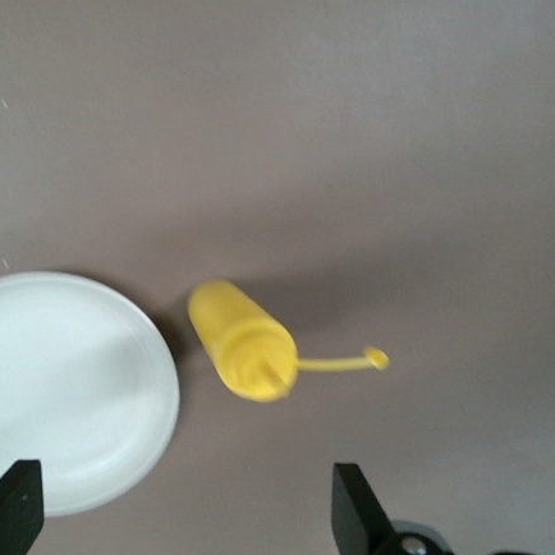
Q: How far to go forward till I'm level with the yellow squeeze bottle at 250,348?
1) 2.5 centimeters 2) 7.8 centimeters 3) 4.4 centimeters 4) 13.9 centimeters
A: 4
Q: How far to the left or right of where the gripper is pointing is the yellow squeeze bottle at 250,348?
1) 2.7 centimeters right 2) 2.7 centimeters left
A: 1
